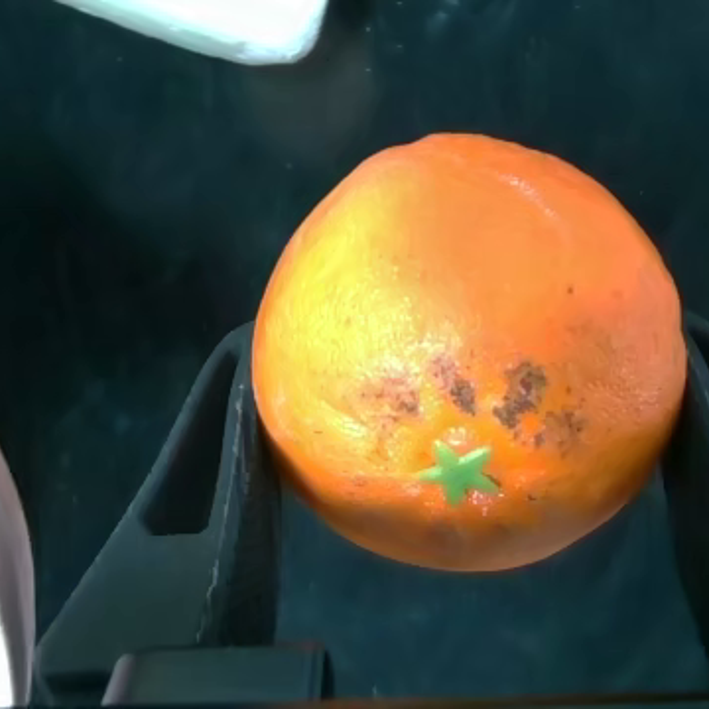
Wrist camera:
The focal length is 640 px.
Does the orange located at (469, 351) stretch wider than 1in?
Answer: yep
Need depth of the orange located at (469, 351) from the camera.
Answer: I'd say 8cm.
